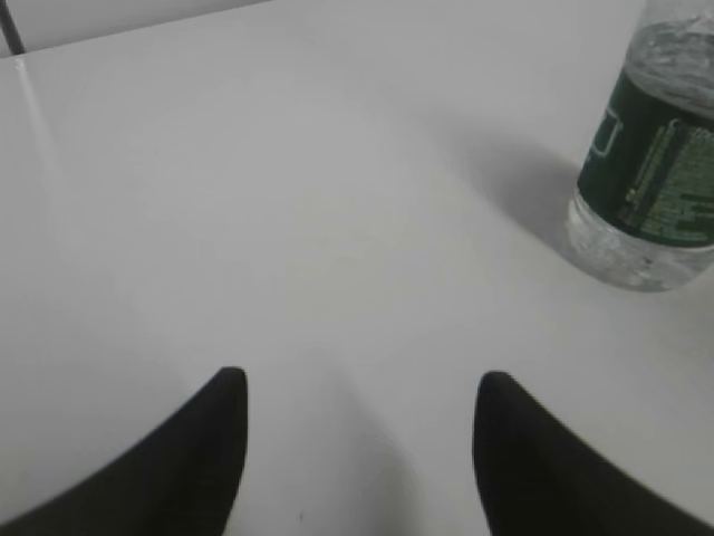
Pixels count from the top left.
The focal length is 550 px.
- Does the extended centerline of the gripper come within 0.05 meters of the bottle at (x=653, y=168)? True or false?
- False
- Estimate how much forward motion is left before the fingertips draw level with the bottle at (x=653, y=168). Use a full sentence.
- The remaining forward travel before the fingers are even with the bottle at (x=653, y=168) is 0.084 meters.
